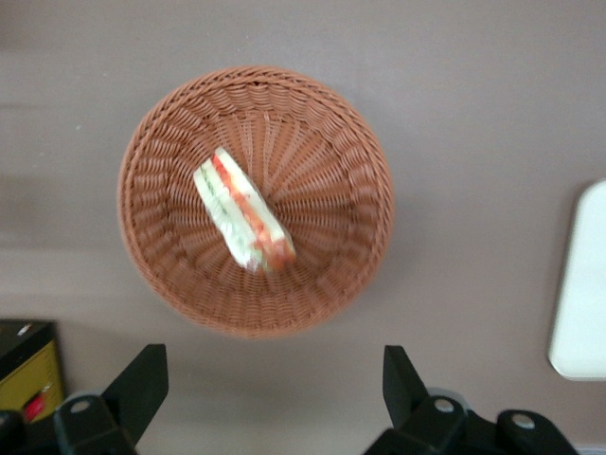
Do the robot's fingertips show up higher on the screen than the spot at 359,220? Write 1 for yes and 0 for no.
0.
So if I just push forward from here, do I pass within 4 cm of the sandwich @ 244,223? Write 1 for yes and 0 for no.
0
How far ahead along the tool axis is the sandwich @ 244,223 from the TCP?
Roughly 18.7 cm.
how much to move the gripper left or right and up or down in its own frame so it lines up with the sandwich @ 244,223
Left: 4.3 cm, up: 3.0 cm.
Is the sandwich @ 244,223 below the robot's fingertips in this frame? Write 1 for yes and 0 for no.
0.
